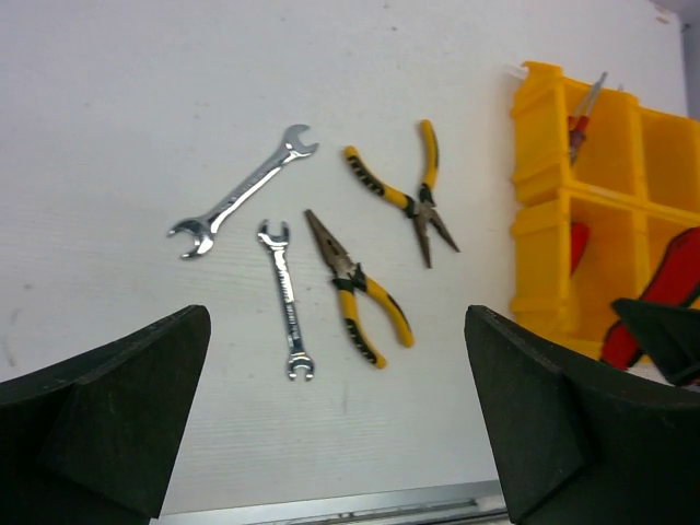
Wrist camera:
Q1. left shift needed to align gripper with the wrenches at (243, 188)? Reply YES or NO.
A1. YES.

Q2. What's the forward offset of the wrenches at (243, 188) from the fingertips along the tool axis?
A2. About 8.6 inches.

